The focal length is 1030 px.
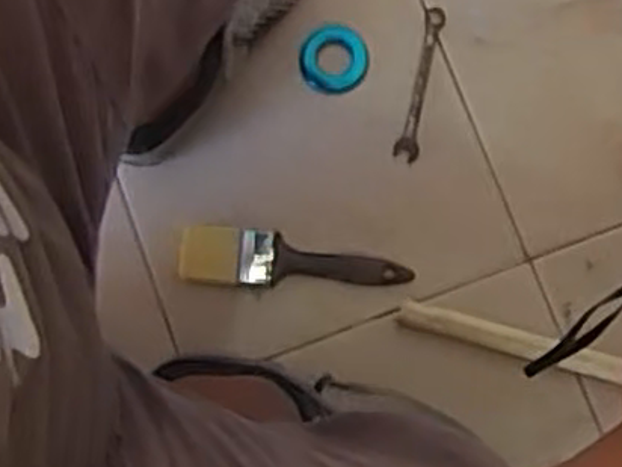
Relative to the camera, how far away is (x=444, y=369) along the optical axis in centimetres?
83.3

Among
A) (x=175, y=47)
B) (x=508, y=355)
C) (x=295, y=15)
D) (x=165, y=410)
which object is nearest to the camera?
(x=165, y=410)

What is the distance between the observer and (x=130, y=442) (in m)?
0.492

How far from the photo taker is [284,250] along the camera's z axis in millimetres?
872

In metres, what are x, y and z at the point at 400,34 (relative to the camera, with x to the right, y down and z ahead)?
(0.079, -0.175, 0.903)

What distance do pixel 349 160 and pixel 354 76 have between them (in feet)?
0.251

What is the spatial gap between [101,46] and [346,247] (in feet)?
1.283

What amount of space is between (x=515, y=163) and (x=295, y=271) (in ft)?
0.694

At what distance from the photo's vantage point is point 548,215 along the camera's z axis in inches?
34.16

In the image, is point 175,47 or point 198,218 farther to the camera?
point 198,218

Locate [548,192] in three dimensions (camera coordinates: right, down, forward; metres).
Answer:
(0.204, -0.035, 0.873)

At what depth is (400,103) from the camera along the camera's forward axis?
0.896 m

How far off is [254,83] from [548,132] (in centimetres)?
26.1

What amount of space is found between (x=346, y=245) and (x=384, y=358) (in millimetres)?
100

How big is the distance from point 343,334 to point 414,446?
330 millimetres

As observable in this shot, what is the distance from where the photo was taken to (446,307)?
84.4 cm

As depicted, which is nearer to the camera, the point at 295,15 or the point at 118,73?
the point at 118,73

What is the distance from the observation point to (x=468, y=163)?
88.6 centimetres

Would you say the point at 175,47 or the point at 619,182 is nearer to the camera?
the point at 175,47

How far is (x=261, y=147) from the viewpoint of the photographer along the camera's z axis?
2.953ft

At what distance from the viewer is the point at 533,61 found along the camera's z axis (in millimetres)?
892

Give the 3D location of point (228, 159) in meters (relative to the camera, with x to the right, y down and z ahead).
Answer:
(-0.071, -0.064, 0.898)

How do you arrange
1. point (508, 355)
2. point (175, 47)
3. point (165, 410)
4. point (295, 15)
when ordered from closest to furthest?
point (165, 410)
point (175, 47)
point (508, 355)
point (295, 15)
